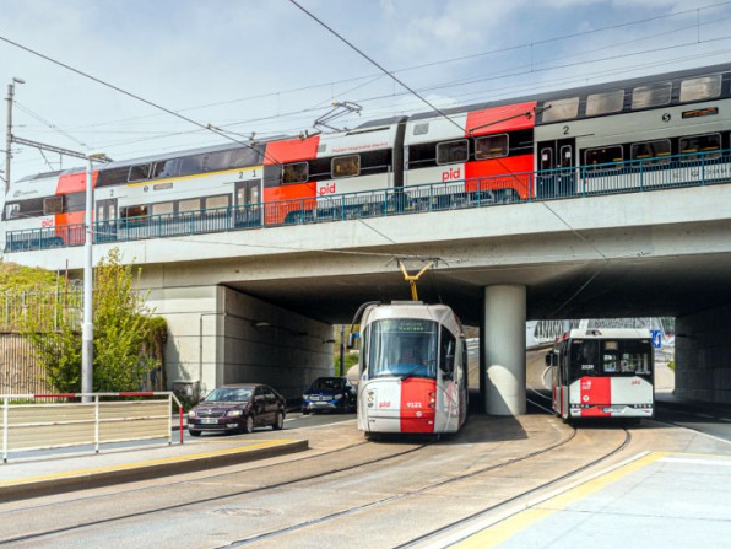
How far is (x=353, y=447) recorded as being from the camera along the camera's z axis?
20786 mm

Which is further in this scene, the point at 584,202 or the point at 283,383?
the point at 283,383

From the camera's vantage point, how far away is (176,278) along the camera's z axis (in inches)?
1432

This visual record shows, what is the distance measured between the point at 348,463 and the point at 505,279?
17.0 metres

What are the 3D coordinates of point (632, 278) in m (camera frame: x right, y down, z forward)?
(10.52, 0.15, 34.04)

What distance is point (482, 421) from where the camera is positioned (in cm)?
2968

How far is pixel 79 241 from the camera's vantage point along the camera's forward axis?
38.1 meters

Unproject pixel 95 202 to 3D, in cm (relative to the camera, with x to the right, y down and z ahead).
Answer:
(-1273, -341, 4022)

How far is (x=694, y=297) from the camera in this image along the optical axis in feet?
139

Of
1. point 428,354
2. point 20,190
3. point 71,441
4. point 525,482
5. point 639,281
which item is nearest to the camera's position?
point 525,482

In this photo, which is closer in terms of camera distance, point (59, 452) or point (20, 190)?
point (59, 452)

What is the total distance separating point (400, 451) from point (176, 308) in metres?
18.9

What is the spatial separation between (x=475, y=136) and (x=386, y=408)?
1274 centimetres

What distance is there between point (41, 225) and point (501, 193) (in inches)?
916

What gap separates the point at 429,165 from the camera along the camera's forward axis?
31.4 metres

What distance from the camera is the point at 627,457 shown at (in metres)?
17.4

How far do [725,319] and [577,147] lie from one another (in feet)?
71.9

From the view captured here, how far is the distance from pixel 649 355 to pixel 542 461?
394 inches

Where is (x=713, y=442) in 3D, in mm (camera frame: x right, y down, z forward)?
(8492, 4105, 21096)

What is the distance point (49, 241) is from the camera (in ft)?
128

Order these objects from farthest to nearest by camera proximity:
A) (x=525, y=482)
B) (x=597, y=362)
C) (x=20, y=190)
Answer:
1. (x=20, y=190)
2. (x=597, y=362)
3. (x=525, y=482)

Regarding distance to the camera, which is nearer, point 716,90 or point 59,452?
point 59,452

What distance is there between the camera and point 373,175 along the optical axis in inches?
1275
